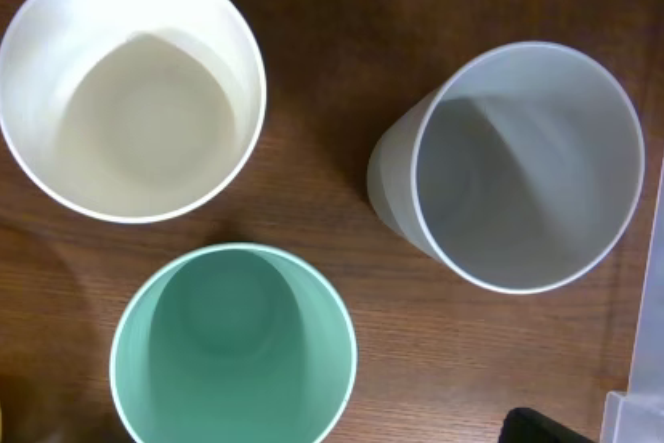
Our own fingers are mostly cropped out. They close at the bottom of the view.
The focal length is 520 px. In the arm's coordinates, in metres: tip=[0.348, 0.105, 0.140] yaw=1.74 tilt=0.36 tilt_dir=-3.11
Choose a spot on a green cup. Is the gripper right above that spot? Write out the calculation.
Green cup: pixel (233, 355)
Where the gripper would land: (235, 297)
Error right in the image: about -0.001 m
Error up in the image: about -0.027 m
Image right, in the arm's axes = (cos(yaw), sin(yaw)) = (cos(1.74), sin(1.74)) = (-0.168, 0.986)
Image up, in the arm's axes = (-sin(yaw), cos(yaw)) = (-0.986, -0.168)
Move = error right * image right + error up * image up = -0.001 * (-0.168, 0.986) + (-0.027) * (-0.986, -0.168) = (0.027, 0.004) m
New position = tip + move = (0.348, 0.105) + (0.027, 0.004) = (0.375, 0.109) m
Length of the move = sqrt(0.027^2 + 0.004^2) = 0.027 m
Lined up (within 0.02 m)? 0.027 >= 0.02, so no
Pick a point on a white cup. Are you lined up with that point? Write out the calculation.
White cup: pixel (507, 166)
Where the gripper would land: (235, 297)
Error right in the image: about 0.117 m
Error up in the image: about 0.060 m
Image right, in the arm's axes = (cos(yaw), sin(yaw)) = (cos(1.74), sin(1.74)) = (-0.168, 0.986)
Image up, in the arm's axes = (-sin(yaw), cos(yaw)) = (-0.986, -0.168)
Move = error right * image right + error up * image up = 0.117 * (-0.168, 0.986) + 0.060 * (-0.986, -0.168) = (-0.079, 0.105) m
New position = tip + move = (0.348, 0.105) + (-0.079, 0.105) = (0.269, 0.210) m
Length of the move = sqrt((-0.079)^2 + 0.105^2) = 0.131 m
Lined up (within 0.02 m)? 0.131 >= 0.02, so no
